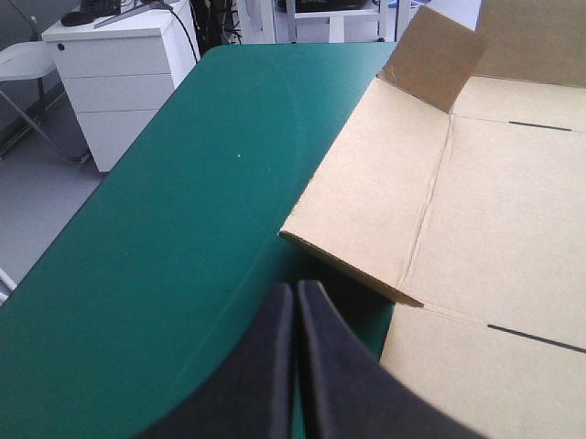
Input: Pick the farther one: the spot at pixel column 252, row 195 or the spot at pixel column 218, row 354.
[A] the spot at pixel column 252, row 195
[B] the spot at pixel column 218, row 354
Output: [A] the spot at pixel column 252, row 195
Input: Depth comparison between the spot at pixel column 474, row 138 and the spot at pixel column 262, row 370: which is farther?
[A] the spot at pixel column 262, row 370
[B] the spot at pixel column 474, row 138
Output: [B] the spot at pixel column 474, row 138
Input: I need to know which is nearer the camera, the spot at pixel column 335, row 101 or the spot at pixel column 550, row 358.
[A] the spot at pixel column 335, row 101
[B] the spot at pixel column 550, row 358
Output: [B] the spot at pixel column 550, row 358
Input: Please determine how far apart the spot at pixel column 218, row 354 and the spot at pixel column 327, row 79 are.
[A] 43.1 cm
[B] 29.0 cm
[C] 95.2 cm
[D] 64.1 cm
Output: [A] 43.1 cm
